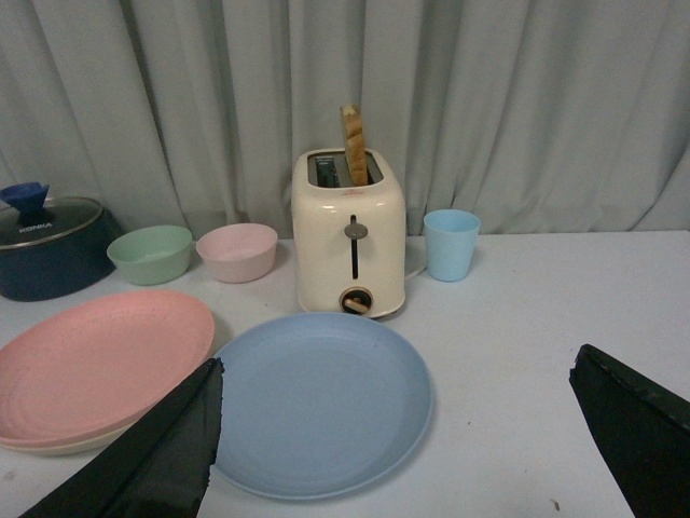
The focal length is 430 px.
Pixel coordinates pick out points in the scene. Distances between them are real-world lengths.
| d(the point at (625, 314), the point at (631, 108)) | 11.5 inches. |
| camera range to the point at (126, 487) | 2.5 inches. |
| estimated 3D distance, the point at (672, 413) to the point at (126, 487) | 3.5 inches. |
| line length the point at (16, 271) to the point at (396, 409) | 20.2 inches. |
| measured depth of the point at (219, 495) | 13.5 inches. |
